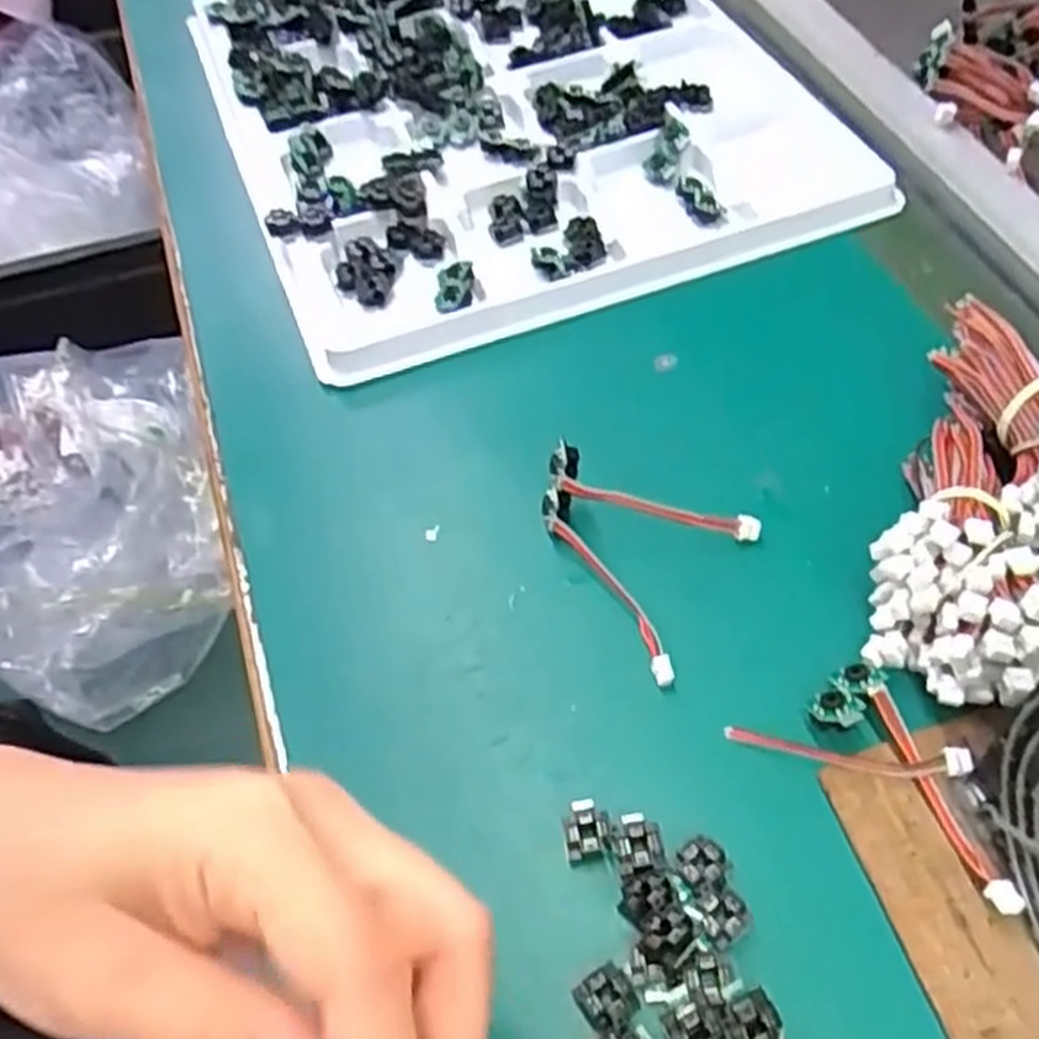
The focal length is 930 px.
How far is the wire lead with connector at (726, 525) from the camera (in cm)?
33.8
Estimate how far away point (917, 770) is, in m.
0.285
